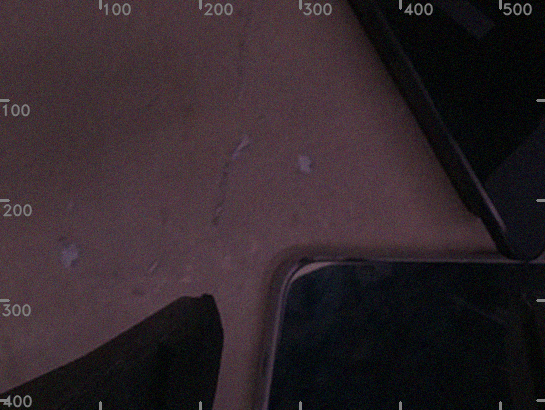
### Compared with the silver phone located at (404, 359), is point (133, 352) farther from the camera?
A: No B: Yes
A

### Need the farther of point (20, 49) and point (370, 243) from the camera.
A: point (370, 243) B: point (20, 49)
A

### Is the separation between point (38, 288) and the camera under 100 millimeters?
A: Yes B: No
B

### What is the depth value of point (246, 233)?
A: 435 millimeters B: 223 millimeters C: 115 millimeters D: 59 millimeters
B

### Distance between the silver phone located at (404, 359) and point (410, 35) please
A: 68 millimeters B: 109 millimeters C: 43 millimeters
B

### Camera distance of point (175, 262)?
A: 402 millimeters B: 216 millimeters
B

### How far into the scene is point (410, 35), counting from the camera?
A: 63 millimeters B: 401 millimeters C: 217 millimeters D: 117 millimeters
C

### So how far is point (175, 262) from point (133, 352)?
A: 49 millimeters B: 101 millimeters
B

